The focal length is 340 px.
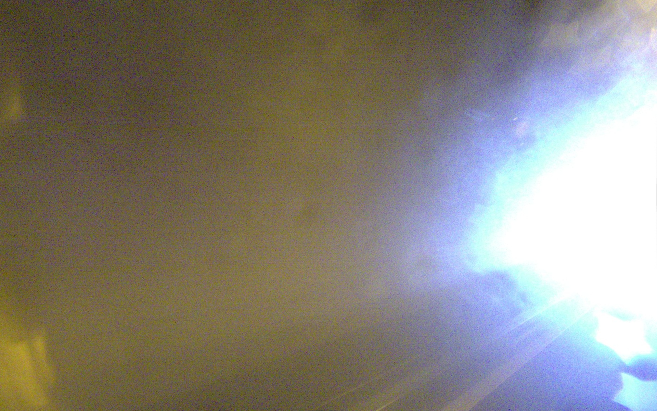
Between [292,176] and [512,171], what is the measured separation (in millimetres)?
6026

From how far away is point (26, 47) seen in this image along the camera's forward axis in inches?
88.0

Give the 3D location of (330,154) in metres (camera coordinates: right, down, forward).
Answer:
(0.07, -0.54, 4.03)

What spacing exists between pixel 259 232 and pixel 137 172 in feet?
3.92

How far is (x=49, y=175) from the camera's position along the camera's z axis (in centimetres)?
237

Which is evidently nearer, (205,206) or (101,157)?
(101,157)

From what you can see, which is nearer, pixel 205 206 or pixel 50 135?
pixel 50 135

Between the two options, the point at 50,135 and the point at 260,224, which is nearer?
the point at 50,135

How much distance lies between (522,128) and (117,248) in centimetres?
828

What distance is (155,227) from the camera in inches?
109

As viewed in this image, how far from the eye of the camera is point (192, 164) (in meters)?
3.01

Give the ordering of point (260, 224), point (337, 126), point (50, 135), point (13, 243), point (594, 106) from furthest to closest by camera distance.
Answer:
1. point (594, 106)
2. point (337, 126)
3. point (260, 224)
4. point (50, 135)
5. point (13, 243)

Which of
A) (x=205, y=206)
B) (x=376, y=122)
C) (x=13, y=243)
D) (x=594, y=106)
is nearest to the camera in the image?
(x=13, y=243)

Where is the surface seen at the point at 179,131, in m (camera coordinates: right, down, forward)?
(-1.24, -0.58, 2.92)

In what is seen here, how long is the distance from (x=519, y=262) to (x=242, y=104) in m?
6.68

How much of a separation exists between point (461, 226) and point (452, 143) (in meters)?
1.41

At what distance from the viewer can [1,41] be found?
86.7 inches

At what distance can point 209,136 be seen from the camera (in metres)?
3.10

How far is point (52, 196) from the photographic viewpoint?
2.38m

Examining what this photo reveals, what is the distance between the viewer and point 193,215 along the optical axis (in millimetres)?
2990

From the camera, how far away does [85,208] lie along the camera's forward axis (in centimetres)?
247

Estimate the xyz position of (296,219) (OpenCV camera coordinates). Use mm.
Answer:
(-303, 185, 3701)

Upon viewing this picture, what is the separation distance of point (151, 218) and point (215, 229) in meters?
0.53
